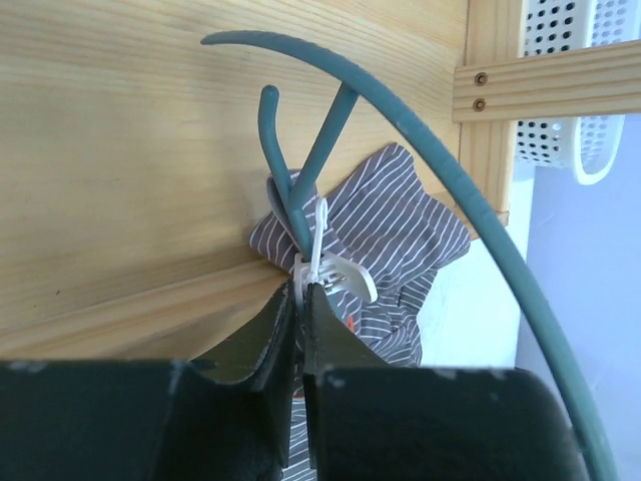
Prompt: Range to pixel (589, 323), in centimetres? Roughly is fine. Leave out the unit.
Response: 62

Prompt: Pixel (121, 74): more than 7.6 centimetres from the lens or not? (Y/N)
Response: Y

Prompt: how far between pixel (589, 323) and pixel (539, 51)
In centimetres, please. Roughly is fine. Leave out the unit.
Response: 45

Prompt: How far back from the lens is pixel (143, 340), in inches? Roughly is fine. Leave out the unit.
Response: 5

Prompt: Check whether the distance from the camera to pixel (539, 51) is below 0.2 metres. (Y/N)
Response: N

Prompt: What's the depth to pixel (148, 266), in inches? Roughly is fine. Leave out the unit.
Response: 7

